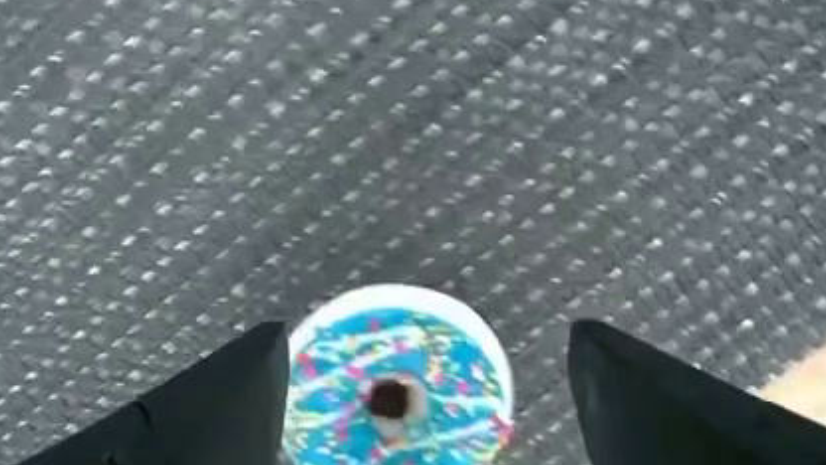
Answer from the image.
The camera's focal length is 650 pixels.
[request] If we only count the gripper's forward direction, how far is the tiny teal donut at column 392, row 342 from the fingertips?
[reply] 12mm along the approach axis.
[request] aligned with the tiny teal donut at column 392, row 342 within 20mm?
[reply] Yes.
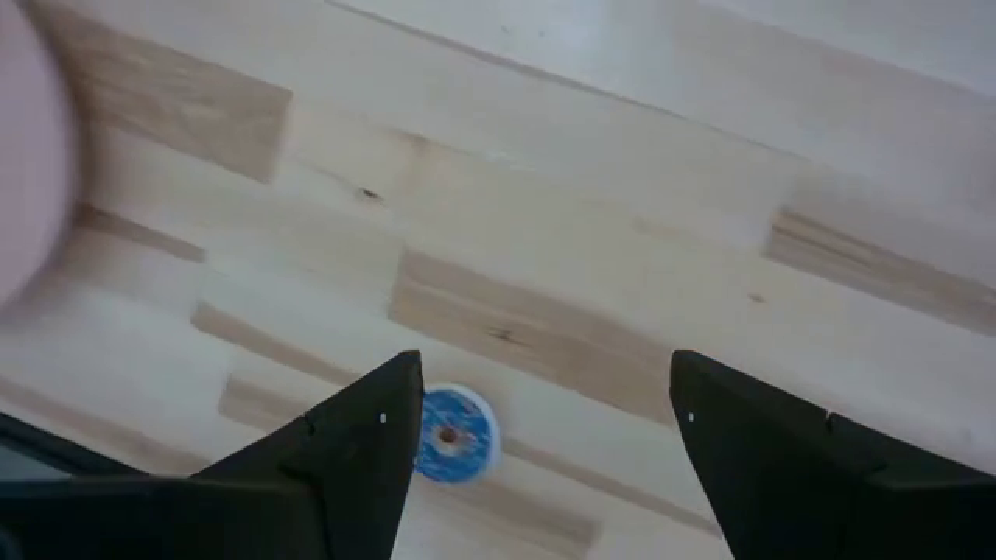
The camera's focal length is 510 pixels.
[request] If we only count the gripper's forward direction, how far is the pink plate at column 36, row 109 from the fingertips?
[reply] 167mm along the approach axis.
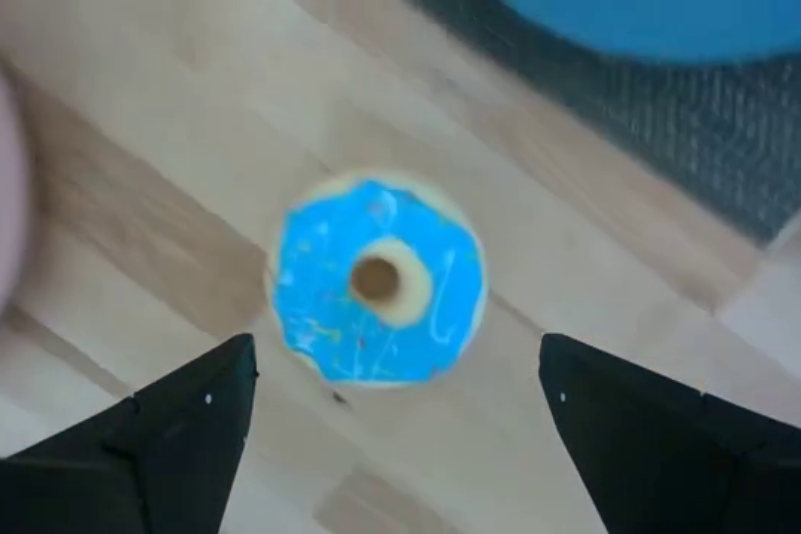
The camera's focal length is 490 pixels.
[request] If we only count the gripper's forward direction, how far is the small blue donut at column 367, row 353 from the fingertips?
[reply] 57mm along the approach axis.
